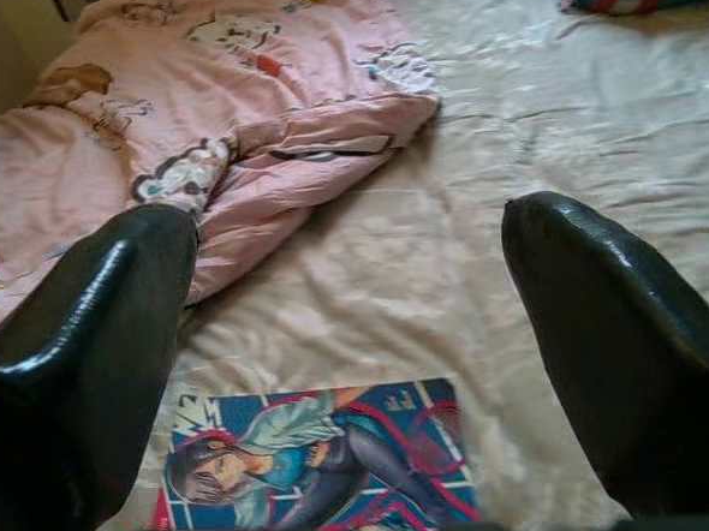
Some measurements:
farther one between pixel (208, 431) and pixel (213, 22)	pixel (213, 22)
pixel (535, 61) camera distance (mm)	555
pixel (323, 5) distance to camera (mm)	708
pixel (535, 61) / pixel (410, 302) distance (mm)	396
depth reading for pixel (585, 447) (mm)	78
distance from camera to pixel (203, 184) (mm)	350
